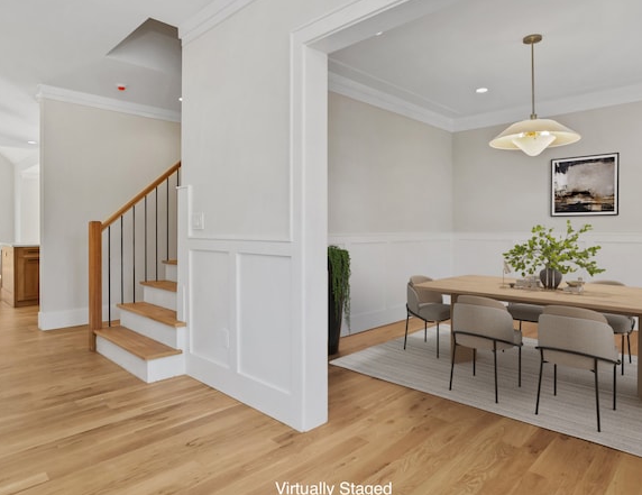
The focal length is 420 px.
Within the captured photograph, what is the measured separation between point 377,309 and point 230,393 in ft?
8.37

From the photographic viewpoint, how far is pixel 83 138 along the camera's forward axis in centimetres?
509

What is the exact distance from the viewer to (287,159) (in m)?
2.48

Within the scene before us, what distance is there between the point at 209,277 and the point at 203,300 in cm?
20

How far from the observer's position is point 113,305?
5299 millimetres

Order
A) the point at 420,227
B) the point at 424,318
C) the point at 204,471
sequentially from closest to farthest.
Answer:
the point at 204,471
the point at 424,318
the point at 420,227

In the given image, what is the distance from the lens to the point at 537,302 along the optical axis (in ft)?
9.57

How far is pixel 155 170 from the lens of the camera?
5.67 meters

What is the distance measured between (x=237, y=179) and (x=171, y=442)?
1.65 metres

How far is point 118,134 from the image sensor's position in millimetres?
5349

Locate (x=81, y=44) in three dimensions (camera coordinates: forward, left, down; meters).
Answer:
(3.72, 2.11, -1.79)

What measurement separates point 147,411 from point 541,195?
16.7ft

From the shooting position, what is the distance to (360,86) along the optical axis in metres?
4.69

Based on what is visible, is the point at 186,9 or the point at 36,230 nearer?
the point at 186,9

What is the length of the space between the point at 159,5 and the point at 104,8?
424mm

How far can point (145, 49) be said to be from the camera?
4122mm

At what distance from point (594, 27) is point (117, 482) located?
4.41 meters

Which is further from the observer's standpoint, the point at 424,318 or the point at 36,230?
the point at 36,230

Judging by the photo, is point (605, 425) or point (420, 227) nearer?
point (605, 425)

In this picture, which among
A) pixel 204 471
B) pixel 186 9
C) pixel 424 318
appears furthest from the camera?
pixel 424 318

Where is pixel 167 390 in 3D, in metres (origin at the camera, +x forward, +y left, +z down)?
(3.07, 1.09, 1.02)

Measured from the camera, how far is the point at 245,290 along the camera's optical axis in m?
2.84

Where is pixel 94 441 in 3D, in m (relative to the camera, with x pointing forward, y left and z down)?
(2.33, 1.22, 1.04)
